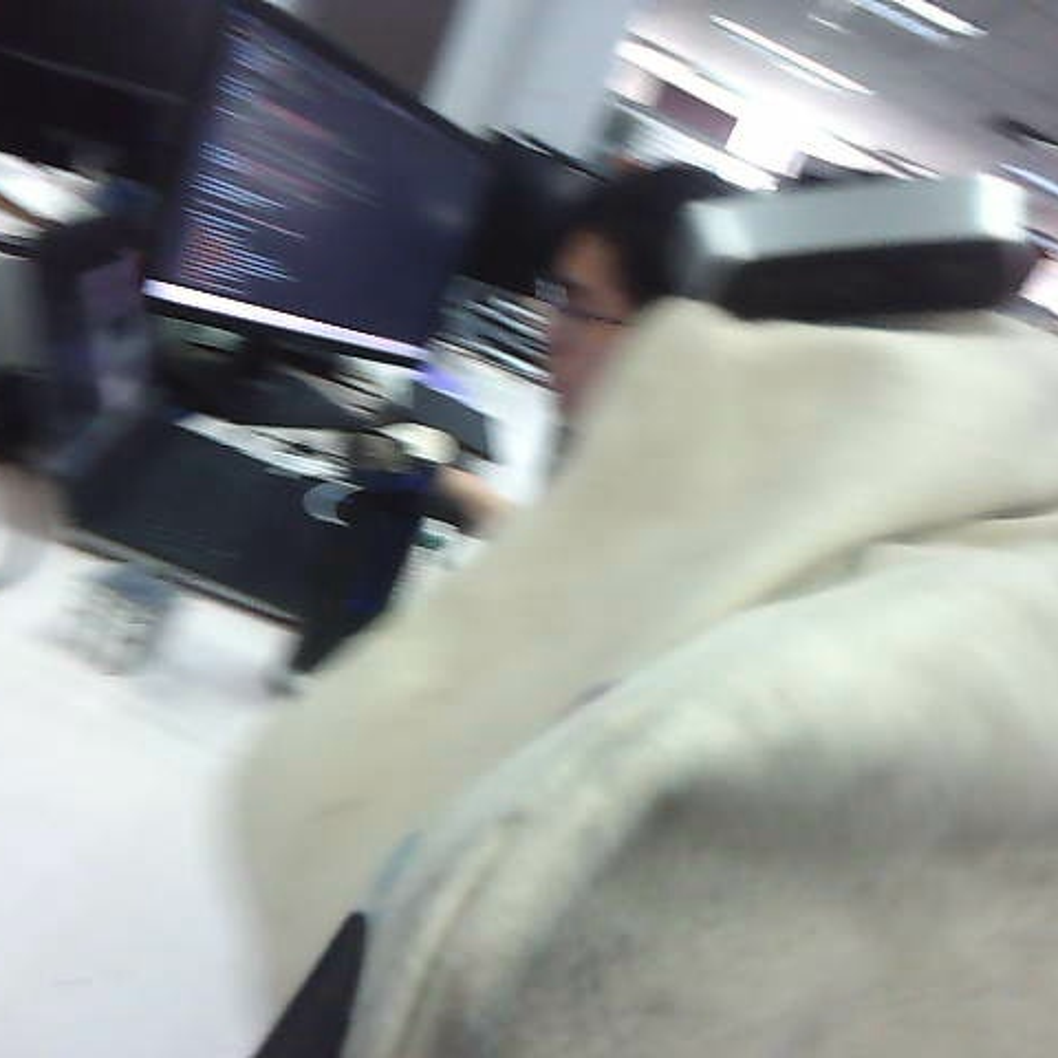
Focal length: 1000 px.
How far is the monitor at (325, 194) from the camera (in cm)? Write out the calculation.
Real size ≈ 36.9 cm
Opposite edges: (282, 333), (364, 68)
Size in pixels = √((364 - 282)² + (333 - 68)²) = 277 px
Depth = focal length · real size / size in pixels = 1000 · 36.9 / 277 = 133.2 cm
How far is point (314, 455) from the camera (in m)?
1.400
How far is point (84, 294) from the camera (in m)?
0.958
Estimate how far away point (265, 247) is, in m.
1.326
